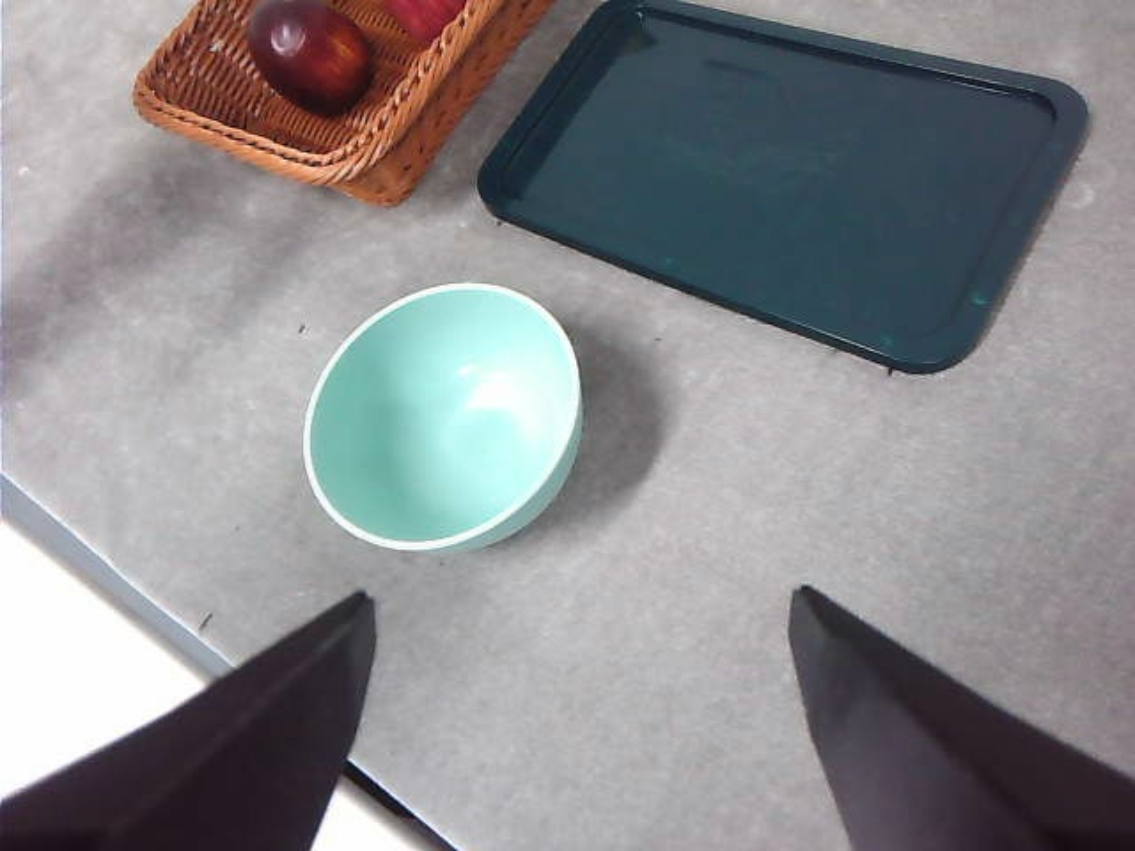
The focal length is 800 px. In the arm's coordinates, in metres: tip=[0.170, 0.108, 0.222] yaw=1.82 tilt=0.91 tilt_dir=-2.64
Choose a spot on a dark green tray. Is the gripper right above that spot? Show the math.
Dark green tray: pixel (845, 190)
Spot straight below the gripper: (742, 758)
Offset right in the picture ~ 0.071 m
Offset up in the picture ~ 0.248 m
Picture right, in the arm's axes = (cos(yaw), sin(yaw)) = (cos(1.82), sin(1.82)) = (-0.247, 0.969)
Picture up, in the arm's axes = (-sin(yaw), cos(yaw)) = (-0.969, -0.247)
Move = offset right * picture right + offset up * picture up = 0.071 * (-0.247, 0.969) + 0.248 * (-0.969, -0.247) = (-0.258, 0.008) m
New position = tip + move = (0.170, 0.108) + (-0.258, 0.008) = (-0.088, 0.116) m
Length of the move = sqrt((-0.258)**2 + 0.008**2) = 0.258 m
Lined up (within 0.02 m)? 0.258 >= 0.02, so no
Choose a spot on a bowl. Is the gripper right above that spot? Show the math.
Bowl: pixel (444, 424)
Spot straight below the gripper: (742, 758)
Offset right in the picture ~ -0.125 m
Offset up in the picture ~ 0.148 m
Picture right, in the arm's axes = (cos(yaw), sin(yaw)) = (cos(1.82), sin(1.82)) = (-0.247, 0.969)
Picture up, in the arm's axes = (-sin(yaw), cos(yaw)) = (-0.969, -0.247)
Move = offset right * picture right + offset up * picture up = -0.125 * (-0.247, 0.969) + 0.148 * (-0.969, -0.247) = (-0.113, -0.158) m
New position = tip + move = (0.170, 0.108) + (-0.113, -0.158) = (0.057, -0.050) m
Length of the move = sqrt((-0.113)**2 + (-0.158)**2) = 0.194 m
Lined up (within 0.02 m)? 0.194 >= 0.02, so no
